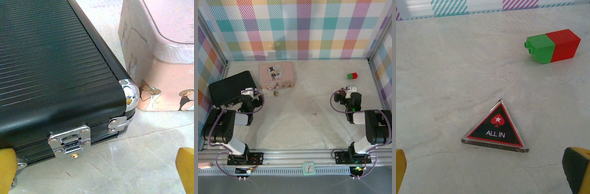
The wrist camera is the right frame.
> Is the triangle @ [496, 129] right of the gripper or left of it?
Right
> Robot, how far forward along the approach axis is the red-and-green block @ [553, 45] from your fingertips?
Around 16.2 centimetres
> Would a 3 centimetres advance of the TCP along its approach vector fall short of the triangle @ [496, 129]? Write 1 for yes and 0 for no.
1
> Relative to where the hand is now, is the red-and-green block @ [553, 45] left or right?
Right
